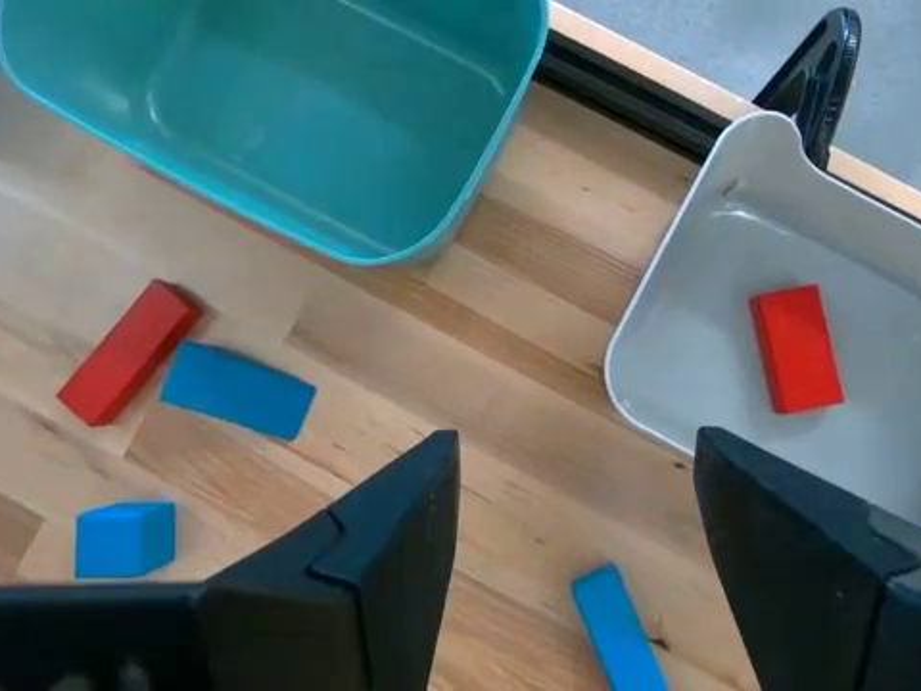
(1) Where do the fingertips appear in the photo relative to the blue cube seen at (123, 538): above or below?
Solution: above
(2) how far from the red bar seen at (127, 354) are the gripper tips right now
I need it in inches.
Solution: 11.2
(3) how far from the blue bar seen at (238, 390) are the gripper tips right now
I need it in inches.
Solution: 9.8
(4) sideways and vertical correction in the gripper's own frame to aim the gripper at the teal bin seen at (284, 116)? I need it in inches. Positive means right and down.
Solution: (-5.4, -2.2)
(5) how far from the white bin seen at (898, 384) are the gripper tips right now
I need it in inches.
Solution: 11.1
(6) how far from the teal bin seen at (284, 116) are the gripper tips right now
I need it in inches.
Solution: 11.6
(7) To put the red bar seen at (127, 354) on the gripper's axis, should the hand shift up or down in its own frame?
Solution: down
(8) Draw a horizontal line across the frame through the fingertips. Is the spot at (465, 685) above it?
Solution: no
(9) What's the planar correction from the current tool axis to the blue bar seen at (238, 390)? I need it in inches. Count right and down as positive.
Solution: (-6.0, 2.8)
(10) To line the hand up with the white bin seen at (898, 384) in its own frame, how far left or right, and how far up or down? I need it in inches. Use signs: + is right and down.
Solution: (7.2, 2.9)
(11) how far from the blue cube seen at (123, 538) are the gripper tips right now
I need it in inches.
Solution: 10.8
